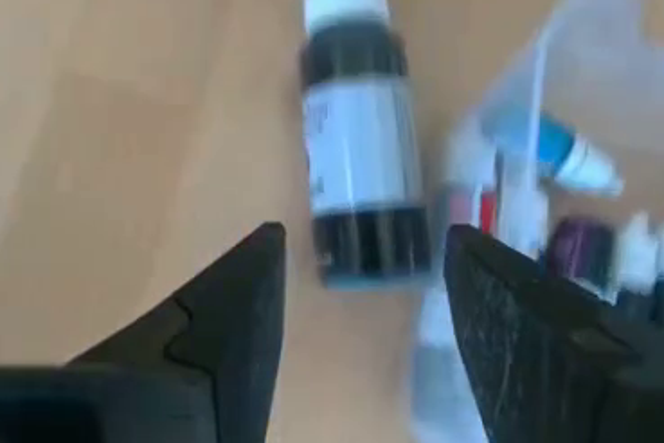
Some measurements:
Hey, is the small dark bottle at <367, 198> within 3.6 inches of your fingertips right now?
Yes
